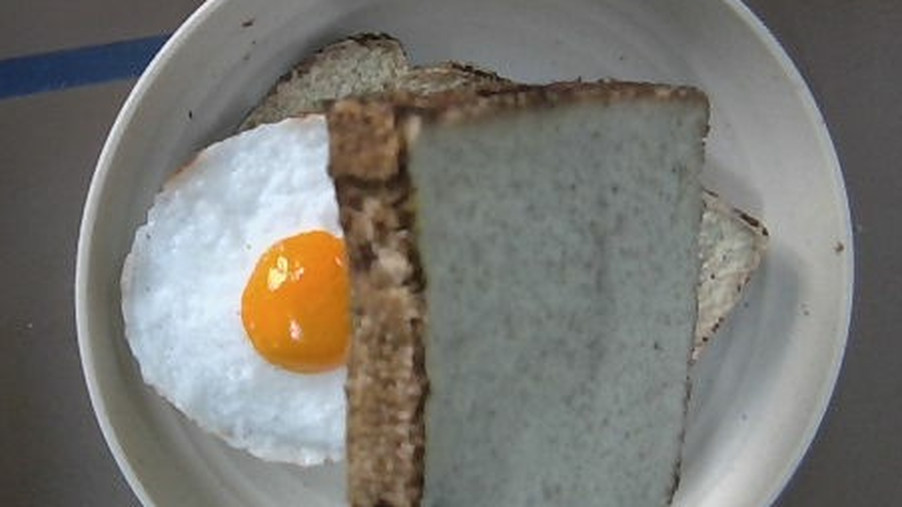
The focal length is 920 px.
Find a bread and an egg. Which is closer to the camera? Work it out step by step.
Bread: pixel (519, 220), depth ~ 14.7 cm
Egg: pixel (236, 284), depth ~ 22.9 cm
Compare the depths: 14.7 < 22.9
Answer: bread
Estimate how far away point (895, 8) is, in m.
0.256
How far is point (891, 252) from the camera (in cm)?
26.7
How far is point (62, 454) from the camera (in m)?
0.263
